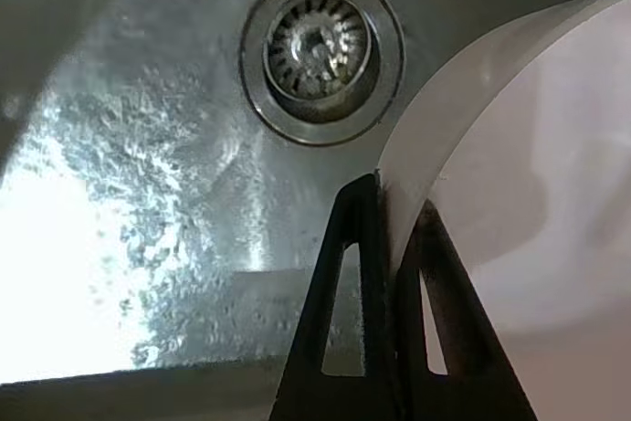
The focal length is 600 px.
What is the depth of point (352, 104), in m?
0.429
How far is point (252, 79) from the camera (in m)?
0.401
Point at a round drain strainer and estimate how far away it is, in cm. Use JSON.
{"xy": [321, 36], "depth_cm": 40.6}
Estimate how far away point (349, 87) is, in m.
0.424
